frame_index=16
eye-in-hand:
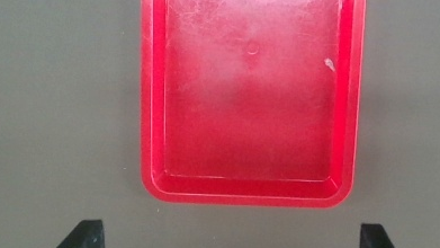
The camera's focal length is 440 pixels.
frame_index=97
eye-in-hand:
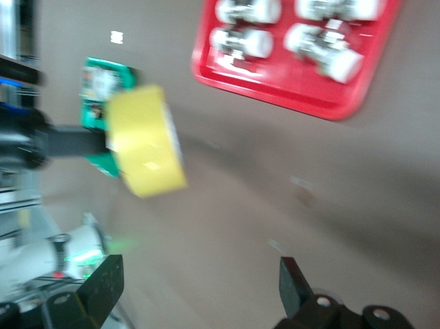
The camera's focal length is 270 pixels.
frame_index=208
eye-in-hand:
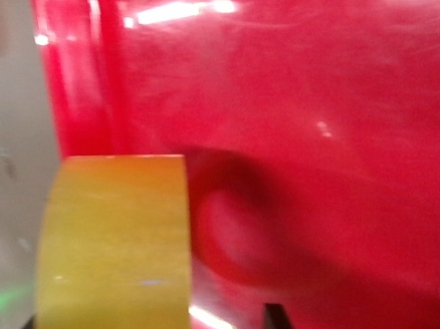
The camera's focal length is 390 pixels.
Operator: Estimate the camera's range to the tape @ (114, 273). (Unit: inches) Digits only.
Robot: 4.5
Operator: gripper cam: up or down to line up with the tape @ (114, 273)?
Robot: up
